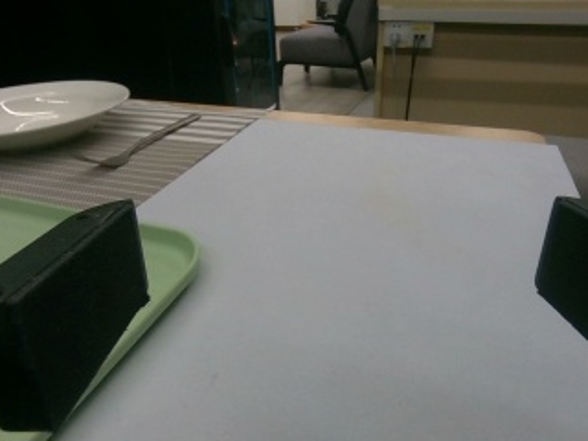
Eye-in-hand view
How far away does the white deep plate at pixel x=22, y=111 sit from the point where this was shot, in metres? 0.499
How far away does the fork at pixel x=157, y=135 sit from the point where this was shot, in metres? 0.441
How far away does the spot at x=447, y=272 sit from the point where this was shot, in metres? 0.225
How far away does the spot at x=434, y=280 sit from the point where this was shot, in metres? 0.220
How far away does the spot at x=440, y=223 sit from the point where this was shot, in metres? 0.269
